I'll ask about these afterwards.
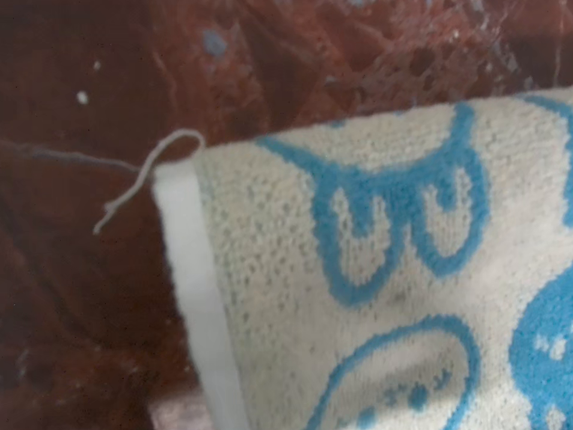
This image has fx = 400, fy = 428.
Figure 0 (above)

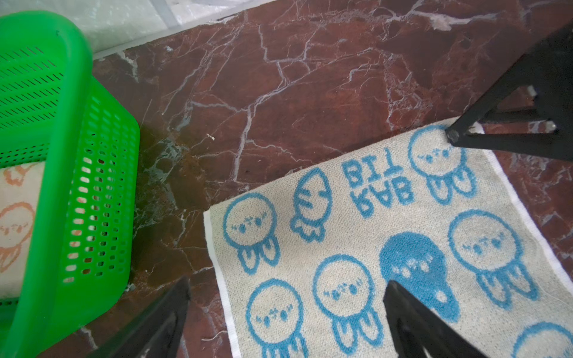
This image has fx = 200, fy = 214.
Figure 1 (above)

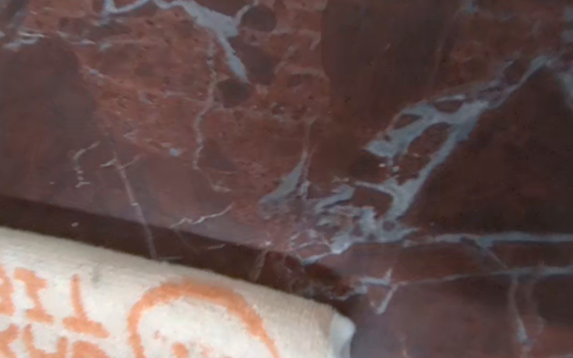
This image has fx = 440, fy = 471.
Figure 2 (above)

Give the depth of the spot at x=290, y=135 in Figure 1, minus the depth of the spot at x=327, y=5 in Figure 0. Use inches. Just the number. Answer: 4.8
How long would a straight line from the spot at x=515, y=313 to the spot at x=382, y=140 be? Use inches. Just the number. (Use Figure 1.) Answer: 6.2
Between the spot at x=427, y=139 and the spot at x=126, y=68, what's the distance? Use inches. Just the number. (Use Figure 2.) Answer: 3.5
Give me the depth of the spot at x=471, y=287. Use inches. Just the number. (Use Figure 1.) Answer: 6.3
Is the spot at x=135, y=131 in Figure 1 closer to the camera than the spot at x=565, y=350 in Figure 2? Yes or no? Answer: No
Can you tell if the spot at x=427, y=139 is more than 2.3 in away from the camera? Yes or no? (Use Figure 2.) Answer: Yes
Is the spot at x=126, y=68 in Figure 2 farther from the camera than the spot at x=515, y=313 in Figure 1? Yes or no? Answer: No
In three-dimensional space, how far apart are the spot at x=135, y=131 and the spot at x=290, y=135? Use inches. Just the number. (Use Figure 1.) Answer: 6.7
